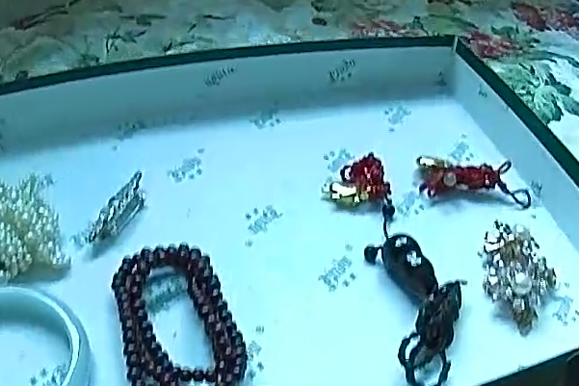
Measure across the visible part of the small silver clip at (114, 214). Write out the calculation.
Physical size ≈ 3.7 cm
Opposite edges: (88, 243), (142, 186)
Size in the image = √((142 - 88)² + (243 - 186)²) = 79 px
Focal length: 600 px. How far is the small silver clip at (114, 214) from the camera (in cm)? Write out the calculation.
Distance from the camera = focal length × physical size / size in the image = 600 × 3.7 / 79 = 28.1 cm
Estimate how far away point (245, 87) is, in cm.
32.2
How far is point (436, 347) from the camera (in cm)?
22.5
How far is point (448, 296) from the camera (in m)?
0.229
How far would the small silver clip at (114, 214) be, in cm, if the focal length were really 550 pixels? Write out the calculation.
Distance from the camera = focal length × physical size / size in the image = 550 × 3.7 / 79 = 25.8 cm
